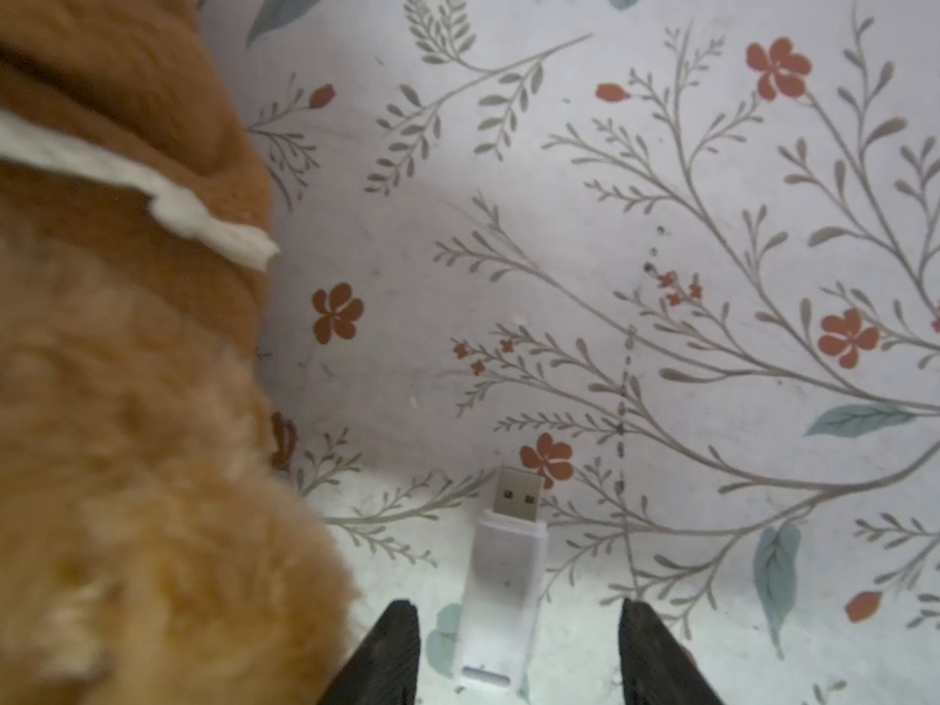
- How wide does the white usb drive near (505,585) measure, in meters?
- 0.021m
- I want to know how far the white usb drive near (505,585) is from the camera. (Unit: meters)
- 0.123m
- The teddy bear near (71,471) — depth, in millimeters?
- 51mm
